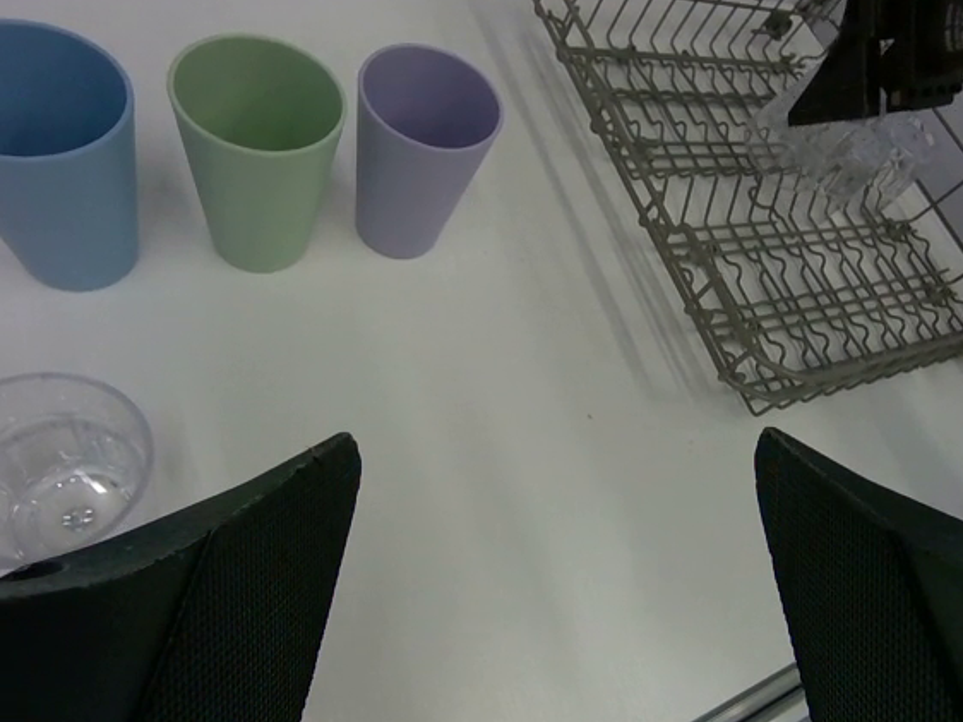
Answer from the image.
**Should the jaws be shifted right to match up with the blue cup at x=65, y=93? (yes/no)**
no

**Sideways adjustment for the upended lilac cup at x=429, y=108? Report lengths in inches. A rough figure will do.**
3 to the left

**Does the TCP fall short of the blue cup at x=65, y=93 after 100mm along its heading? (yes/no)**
yes

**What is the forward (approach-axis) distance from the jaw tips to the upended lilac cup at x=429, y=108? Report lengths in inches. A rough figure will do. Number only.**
13

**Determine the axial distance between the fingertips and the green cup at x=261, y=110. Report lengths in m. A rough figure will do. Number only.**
0.29

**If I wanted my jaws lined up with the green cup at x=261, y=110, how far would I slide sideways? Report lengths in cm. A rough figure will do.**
18 to the left

